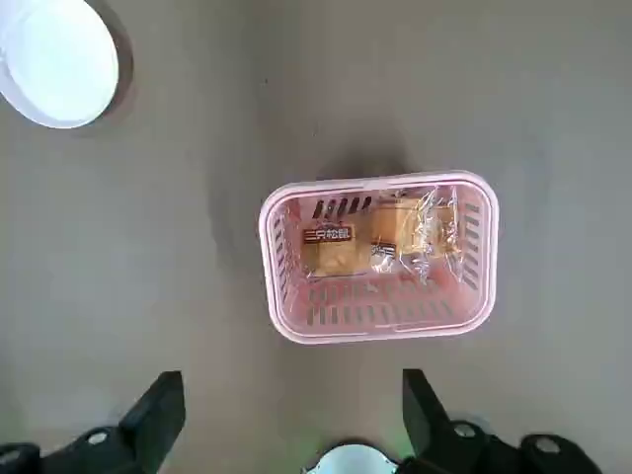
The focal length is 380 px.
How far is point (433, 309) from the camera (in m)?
0.515
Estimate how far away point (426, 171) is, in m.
0.571
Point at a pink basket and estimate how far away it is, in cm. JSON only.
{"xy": [365, 306], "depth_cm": 54.0}
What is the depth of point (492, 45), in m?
0.523
